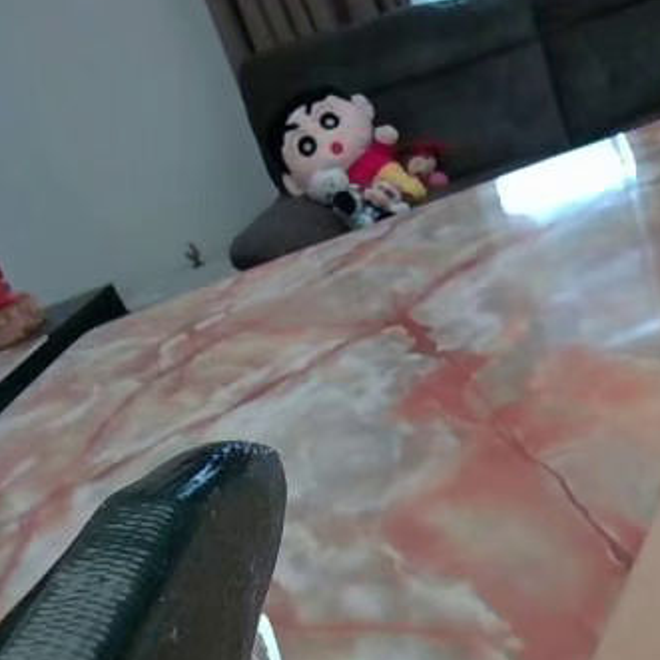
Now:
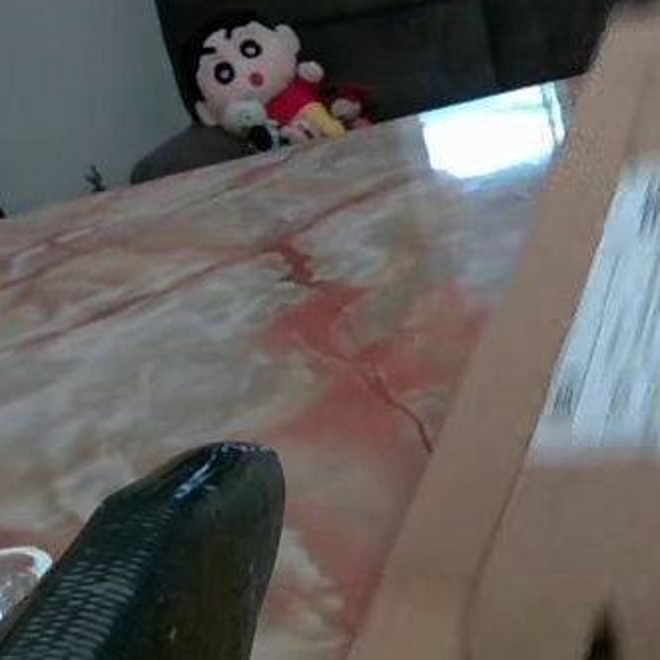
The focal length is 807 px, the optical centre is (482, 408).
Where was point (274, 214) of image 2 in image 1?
[388, 288]
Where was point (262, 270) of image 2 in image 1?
[388, 343]
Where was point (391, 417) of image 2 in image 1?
[535, 475]
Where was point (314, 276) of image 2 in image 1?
[437, 346]
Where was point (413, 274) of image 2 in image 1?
[529, 337]
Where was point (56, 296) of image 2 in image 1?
[207, 380]
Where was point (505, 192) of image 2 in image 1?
[601, 249]
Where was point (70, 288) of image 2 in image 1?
[218, 372]
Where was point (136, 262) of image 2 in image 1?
[272, 344]
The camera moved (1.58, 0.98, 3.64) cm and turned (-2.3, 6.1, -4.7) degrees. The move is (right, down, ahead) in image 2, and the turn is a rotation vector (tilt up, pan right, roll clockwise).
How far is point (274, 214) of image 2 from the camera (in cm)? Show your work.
Match in image 1: (388, 288)
Lens distortion: small
Corrected for the turn = (388, 288) rotated by (2.3, -6.1, 4.7) degrees = (310, 241)
Shift in x = 310 - 274 = 36 px
Pixels from centre = 310 - 482 = -172 px
Depth = (focal length * move right - pixels from centre * move ahead) / shift = (807 * 1.58 - (-172) * 3.64) / 36 = (1275.06 - (-626.08)) / 36 = 1901.14 / 36 = 52.8 cm
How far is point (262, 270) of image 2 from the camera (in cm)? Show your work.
Match in image 1: (388, 343)
Lens distortion: small
Corrected for the turn = (388, 343) rotated by (2.3, -6.1, 4.7) degrees = (306, 298)
Shift in x = 306 - 262 = 44 px
Pixels from centre = 306 - 482 = -176 px
Depth = (focal length * move right - pixels from centre * move ahead) / shift = (807 * 1.58 - (-176) * 3.64) / 44 = (1275.06 - (-640.64)) / 44 = 1915.7 / 44 = 43.5 cm
